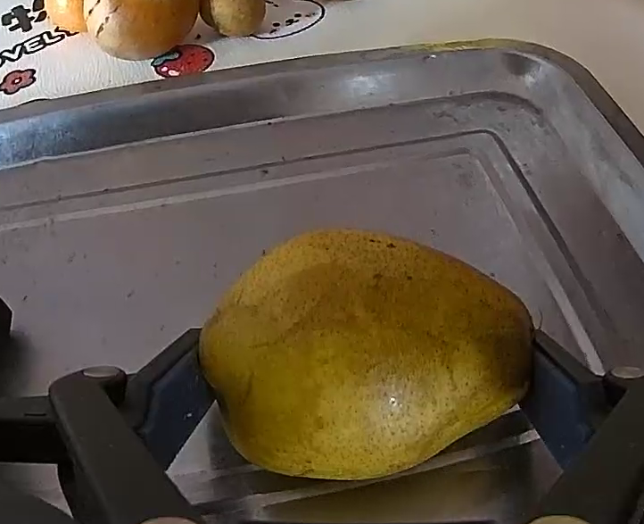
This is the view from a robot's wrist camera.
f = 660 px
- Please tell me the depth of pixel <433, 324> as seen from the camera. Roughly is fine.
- Maybe 116 mm.
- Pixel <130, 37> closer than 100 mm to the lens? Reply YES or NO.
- NO
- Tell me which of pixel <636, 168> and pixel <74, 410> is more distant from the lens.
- Pixel <636, 168> sits farther back.
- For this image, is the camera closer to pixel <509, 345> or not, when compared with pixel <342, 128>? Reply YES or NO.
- YES
